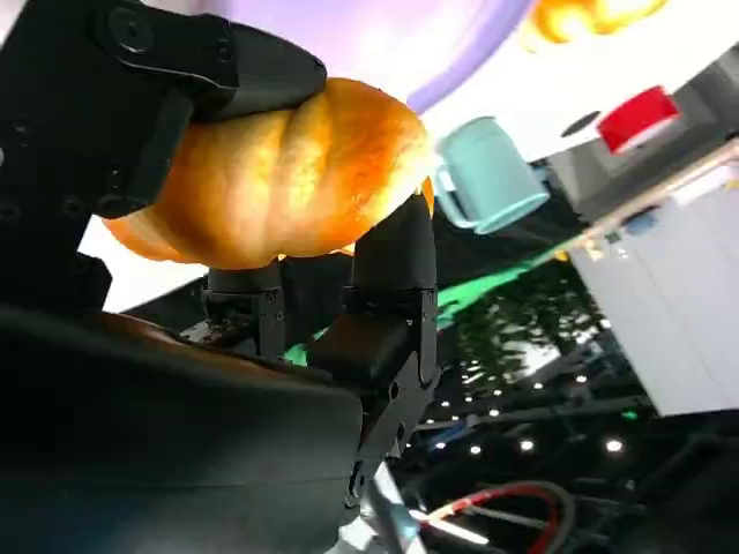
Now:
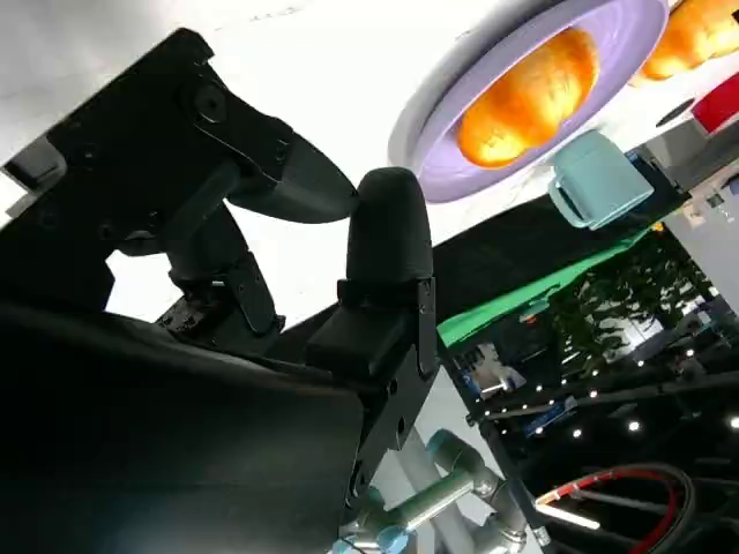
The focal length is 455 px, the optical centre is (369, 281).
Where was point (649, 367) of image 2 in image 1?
[544, 390]
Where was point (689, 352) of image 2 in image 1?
[580, 378]
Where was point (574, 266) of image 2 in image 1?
[475, 282]
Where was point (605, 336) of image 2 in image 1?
[507, 358]
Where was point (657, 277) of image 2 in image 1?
[559, 306]
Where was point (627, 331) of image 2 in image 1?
[528, 355]
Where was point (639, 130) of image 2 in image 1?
[542, 136]
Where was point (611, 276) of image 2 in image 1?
[518, 301]
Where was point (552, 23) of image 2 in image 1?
out of view
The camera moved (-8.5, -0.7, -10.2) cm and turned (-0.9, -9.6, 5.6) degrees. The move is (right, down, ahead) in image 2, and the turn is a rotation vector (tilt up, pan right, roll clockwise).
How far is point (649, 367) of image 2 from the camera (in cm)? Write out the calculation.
In image 1: (544, 390)
Lens distortion: small
Corrected for the turn = (544, 390) rotated by (0.9, 9.6, -5.6) degrees = (648, 369)
Parallax in y = 369 - 367 = 2 px, too small to triangulate
Depth by eye ≈ 439.2 cm
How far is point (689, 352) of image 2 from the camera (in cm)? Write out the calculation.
In image 1: (580, 378)
Lens distortion: small
Corrected for the turn = (580, 378) rotated by (0.9, 9.6, -5.6) degrees = (690, 353)
Parallax in x = 690 - 689 = 1 px, too small to triangulate
Depth by eye ≈ 414.8 cm
